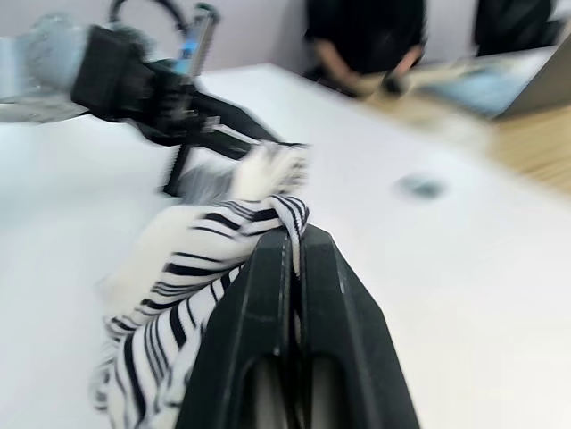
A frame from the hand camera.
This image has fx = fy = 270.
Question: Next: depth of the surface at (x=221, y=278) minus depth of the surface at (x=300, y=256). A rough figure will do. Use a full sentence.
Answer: The camera's distance to the surface at (x=221, y=278) is greater than its distance to the surface at (x=300, y=256) by 3 centimetres.

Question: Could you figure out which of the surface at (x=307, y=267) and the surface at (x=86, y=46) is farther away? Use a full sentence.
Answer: Of the surface at (x=307, y=267) and the surface at (x=86, y=46), the more remote from the camera is the surface at (x=86, y=46).

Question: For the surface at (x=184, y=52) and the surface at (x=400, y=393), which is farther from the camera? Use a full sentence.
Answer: Of the surface at (x=184, y=52) and the surface at (x=400, y=393), the more remote from the camera is the surface at (x=184, y=52).

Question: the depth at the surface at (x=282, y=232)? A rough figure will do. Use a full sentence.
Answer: From the viewpoint of this photo, the surface at (x=282, y=232) is 8 centimetres away.

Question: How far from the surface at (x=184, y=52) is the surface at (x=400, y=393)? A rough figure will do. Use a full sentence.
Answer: The surface at (x=184, y=52) lies at a distance from the surface at (x=400, y=393) of about 26 centimetres.

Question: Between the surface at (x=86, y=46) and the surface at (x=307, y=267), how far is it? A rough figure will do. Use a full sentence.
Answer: The actual distance between the surface at (x=307, y=267) and the surface at (x=86, y=46) is close to 24 centimetres.

